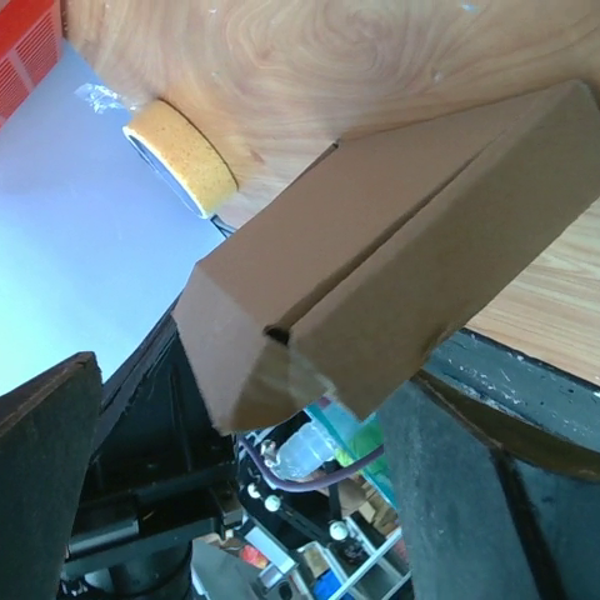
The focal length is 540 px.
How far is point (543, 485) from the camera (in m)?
0.071
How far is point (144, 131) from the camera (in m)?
0.433
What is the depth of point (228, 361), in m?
0.137
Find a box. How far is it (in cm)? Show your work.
Pixel: (323, 303)
Endpoints: (207, 404), (580, 83)
Size in the image = sqrt((580 - 207)^2 + (404 - 83)^2) = 492 px
Physical size ≈ 11.1 cm
Distance = focal length * physical size / size in the image = 540 * 11.1 / 492 = 12.2 cm
